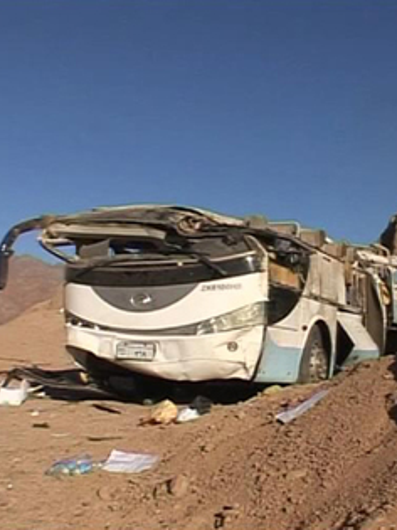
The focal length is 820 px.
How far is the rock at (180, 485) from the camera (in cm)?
516.8
